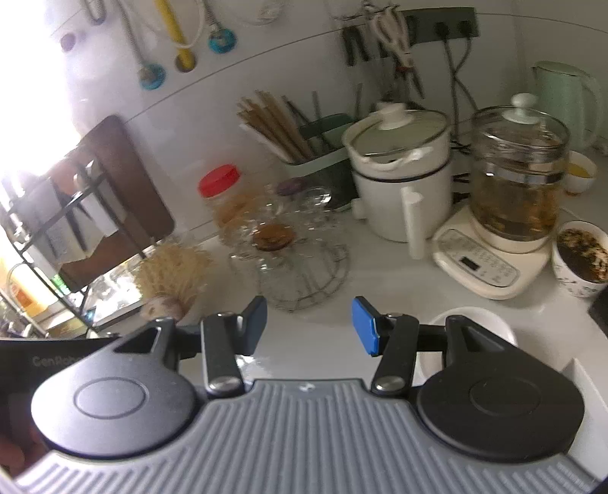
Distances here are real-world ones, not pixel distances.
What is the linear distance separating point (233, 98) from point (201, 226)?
309 mm

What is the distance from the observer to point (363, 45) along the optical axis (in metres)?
0.452

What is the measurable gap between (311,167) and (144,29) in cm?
44.6

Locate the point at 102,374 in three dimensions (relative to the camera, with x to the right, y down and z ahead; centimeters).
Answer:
(-5.0, 3.3, 4.8)

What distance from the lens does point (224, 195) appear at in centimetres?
52.9

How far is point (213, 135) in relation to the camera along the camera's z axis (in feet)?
1.764

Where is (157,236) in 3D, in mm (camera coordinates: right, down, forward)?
(-329, 1, 547)

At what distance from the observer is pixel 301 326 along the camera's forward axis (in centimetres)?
41.2

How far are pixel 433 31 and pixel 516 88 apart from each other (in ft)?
1.264

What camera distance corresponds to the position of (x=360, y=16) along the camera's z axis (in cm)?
40.9

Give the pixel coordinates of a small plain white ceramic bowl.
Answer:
(493, 321)

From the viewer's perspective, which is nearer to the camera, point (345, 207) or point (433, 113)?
point (433, 113)

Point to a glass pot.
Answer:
(517, 190)

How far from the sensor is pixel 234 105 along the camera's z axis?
1.691 feet

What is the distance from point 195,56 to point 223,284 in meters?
0.465

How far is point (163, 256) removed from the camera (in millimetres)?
459

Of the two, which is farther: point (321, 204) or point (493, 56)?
point (493, 56)

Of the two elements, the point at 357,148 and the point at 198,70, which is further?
the point at 198,70

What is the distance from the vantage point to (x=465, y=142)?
0.649 m
